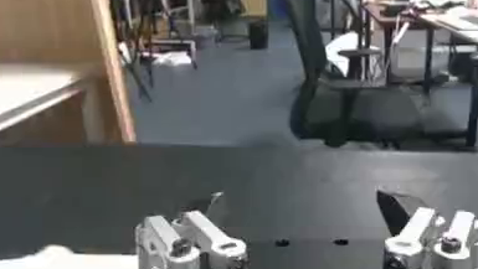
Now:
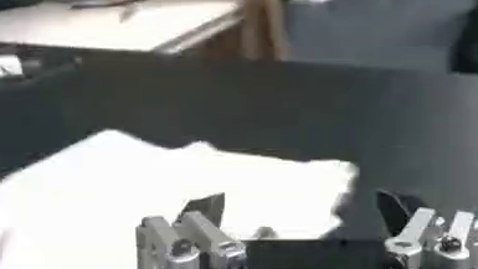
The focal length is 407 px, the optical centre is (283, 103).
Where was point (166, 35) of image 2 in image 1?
out of view
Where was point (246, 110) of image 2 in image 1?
[57, 199]
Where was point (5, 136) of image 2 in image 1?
out of view
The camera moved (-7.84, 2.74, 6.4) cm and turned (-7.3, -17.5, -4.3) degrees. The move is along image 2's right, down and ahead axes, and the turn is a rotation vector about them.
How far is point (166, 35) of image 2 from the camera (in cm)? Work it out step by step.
Same point in image 1: out of view, so can't triangulate
Depth ≈ 100.6 cm
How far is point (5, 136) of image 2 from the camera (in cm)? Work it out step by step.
Same point in image 1: out of view, so can't triangulate
Depth ≈ 50.9 cm
